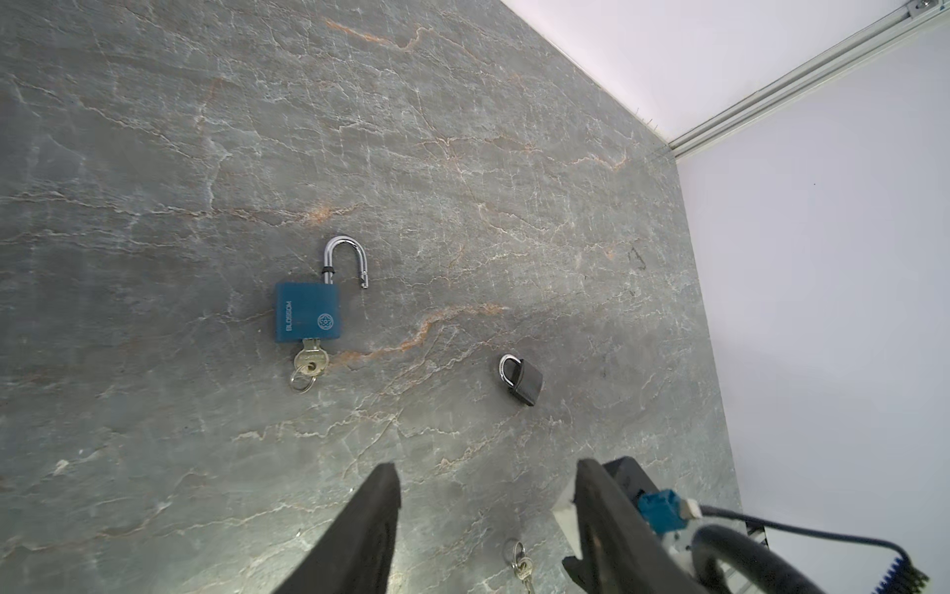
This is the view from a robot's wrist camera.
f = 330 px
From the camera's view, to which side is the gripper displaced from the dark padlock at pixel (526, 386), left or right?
left
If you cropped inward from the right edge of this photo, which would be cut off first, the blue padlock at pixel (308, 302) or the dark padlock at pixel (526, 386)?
the dark padlock
